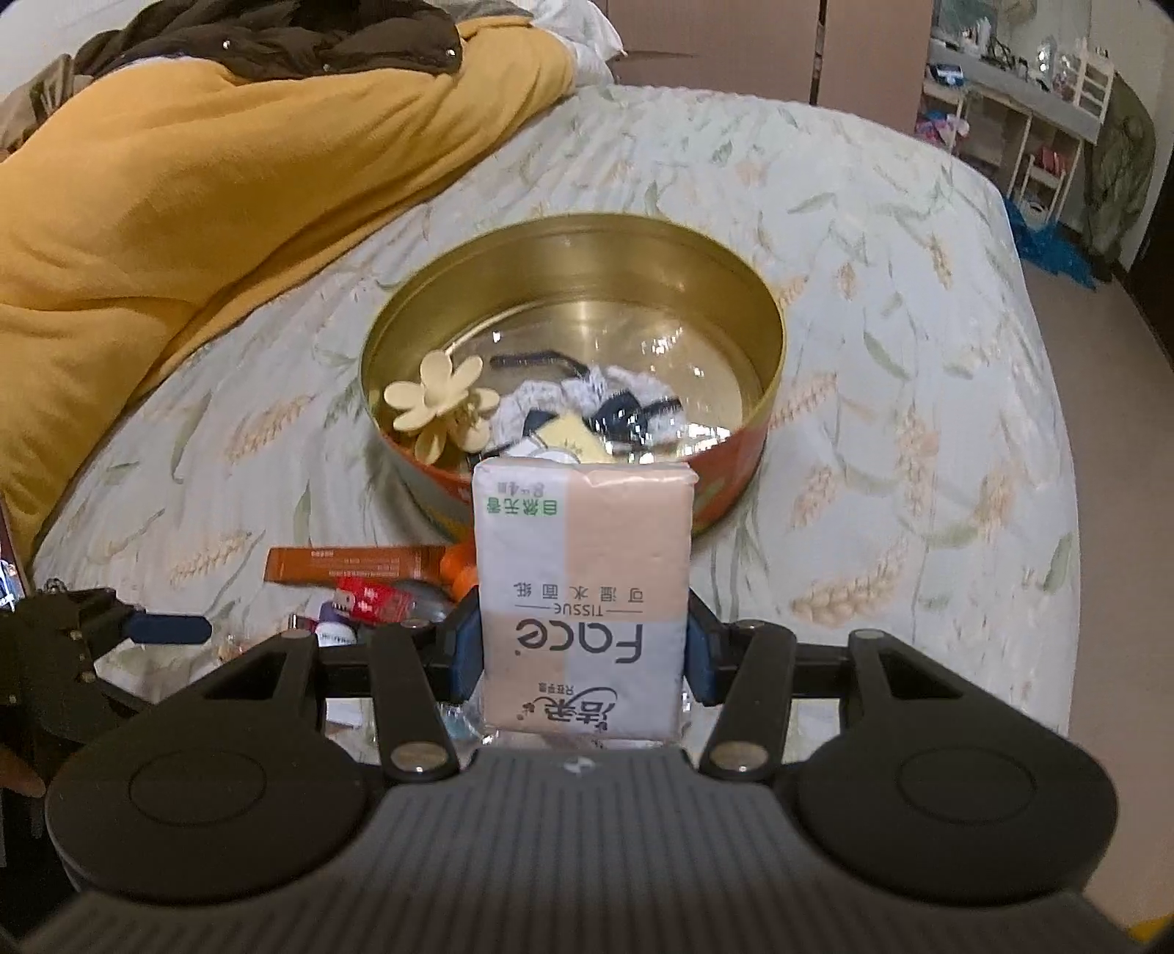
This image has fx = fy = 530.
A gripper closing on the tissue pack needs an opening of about 4.5cm.
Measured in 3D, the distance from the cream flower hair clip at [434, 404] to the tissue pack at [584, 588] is 24.6cm.
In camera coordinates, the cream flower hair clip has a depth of 33.1cm.
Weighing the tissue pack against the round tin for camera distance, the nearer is the tissue pack.
